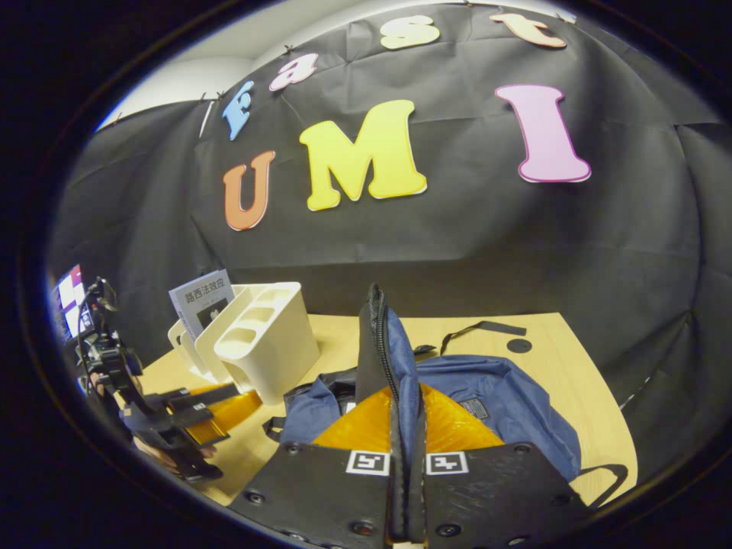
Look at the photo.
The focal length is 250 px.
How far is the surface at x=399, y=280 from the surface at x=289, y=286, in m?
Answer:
Approximately 0.267m.
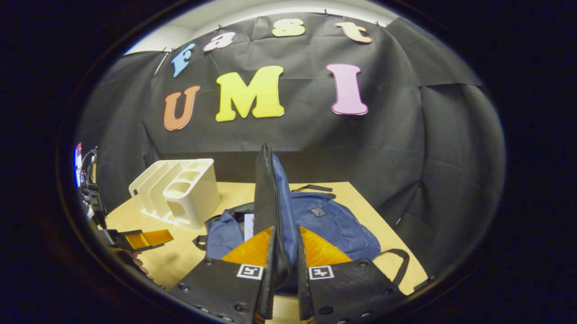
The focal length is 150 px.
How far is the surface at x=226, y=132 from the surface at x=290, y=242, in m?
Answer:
Approximately 0.673m.
